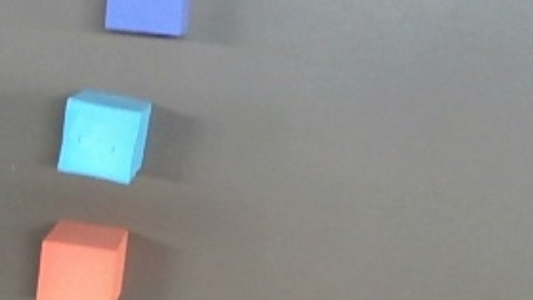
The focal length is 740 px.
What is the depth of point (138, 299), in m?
0.665
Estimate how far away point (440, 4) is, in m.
0.633
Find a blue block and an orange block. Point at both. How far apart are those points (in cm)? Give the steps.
Blue block: at (106, 123), depth ≈ 59.6 cm
Orange block: at (79, 253), depth ≈ 60.4 cm
Difference in the image plane ≈ 10.9 cm
Depth difference = 60.4 − 59.6 = 0.8 cm
Straight-line distance = √(difference in the image plane² + depth difference²) = √(10.9² + 0.8²) = 10.9 cm
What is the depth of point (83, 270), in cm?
60.4
